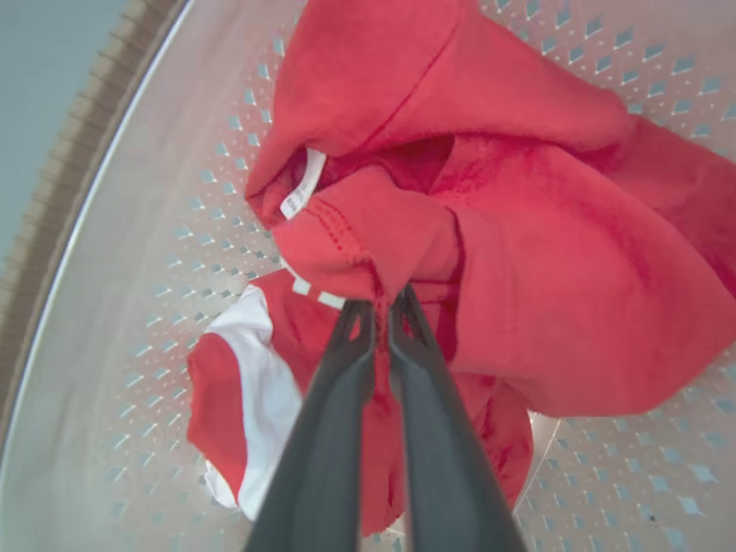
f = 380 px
Does pixel (649, 506) or pixel (251, 44) sit farther from the camera?
Answer:
pixel (251, 44)
What is the distance between the camera and pixel (160, 234)? In millimetres, please. No need to be exact. Number only.
Answer:
162
Let me know whether pixel (72, 307) is farther from the camera than 300 millimetres.
Answer:
No.
does pixel (205, 111) sit further than 310 millimetres away from the lens
Answer:
No.
Give me the direct distance from pixel (205, 111) to pixel (22, 427). In millimetres, please. No need to be exact. Number only.
Answer:
132
Let me check the distance from pixel (25, 514) to pixel (649, 506). In millimetres, please. No need to be exact. Number only.
Answer:
216
How far does the camera sit from pixel (25, 514)? In millimetres, please. No need to be exact. Number only.
Answer:
127
